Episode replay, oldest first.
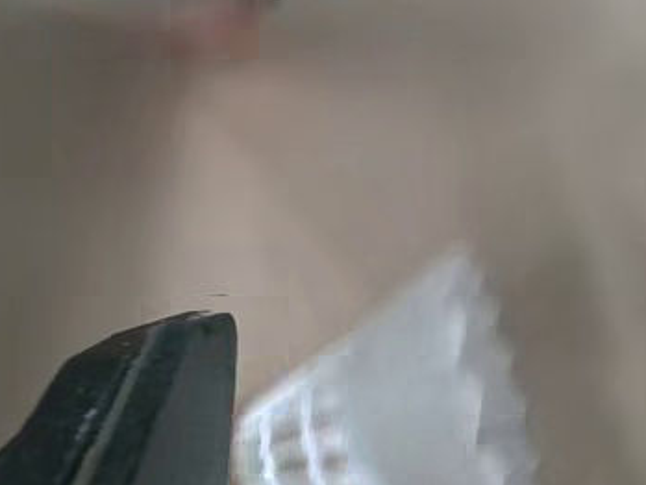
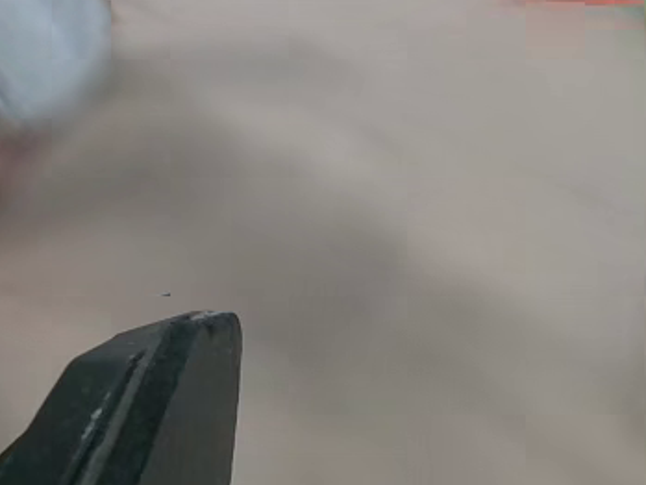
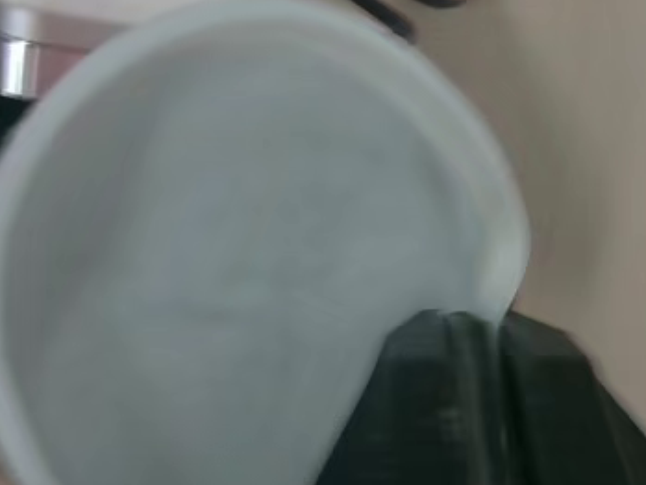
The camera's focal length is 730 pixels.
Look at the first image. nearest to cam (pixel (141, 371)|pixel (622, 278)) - pixel (141, 371)
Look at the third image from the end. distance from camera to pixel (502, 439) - 149 millimetres
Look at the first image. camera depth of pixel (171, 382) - 73 millimetres
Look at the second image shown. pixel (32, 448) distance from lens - 65 millimetres
